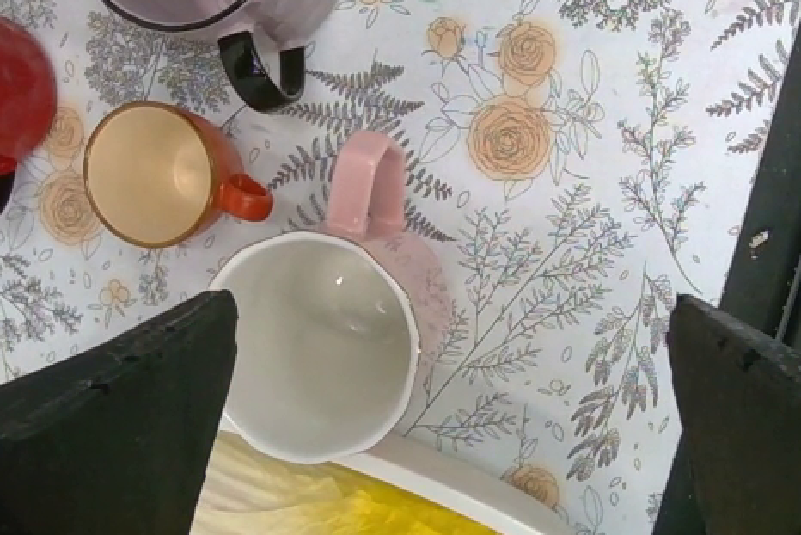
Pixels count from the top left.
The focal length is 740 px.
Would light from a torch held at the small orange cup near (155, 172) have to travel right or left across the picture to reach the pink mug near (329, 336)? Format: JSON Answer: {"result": "right"}
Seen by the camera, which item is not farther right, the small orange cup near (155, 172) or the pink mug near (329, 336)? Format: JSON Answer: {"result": "the small orange cup"}
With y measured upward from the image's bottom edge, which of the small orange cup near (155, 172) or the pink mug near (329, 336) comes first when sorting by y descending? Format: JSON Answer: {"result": "the small orange cup"}
